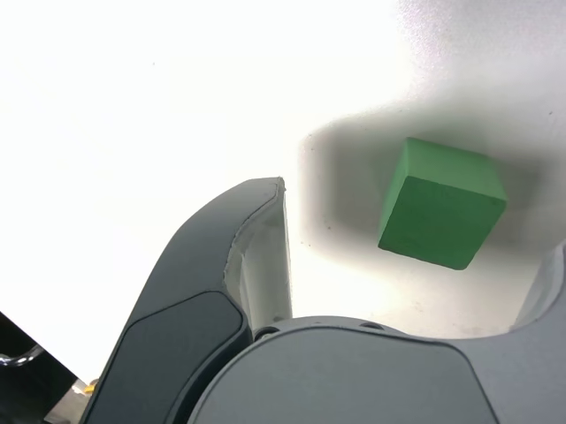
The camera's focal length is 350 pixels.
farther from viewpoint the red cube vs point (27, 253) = not in this picture
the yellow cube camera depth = yellow cube not visible
point (452, 302) to point (433, 314) dist = 1.7 cm
depth to point (87, 242) = 29.2 cm
the green cube distance from lens = 13.7 cm
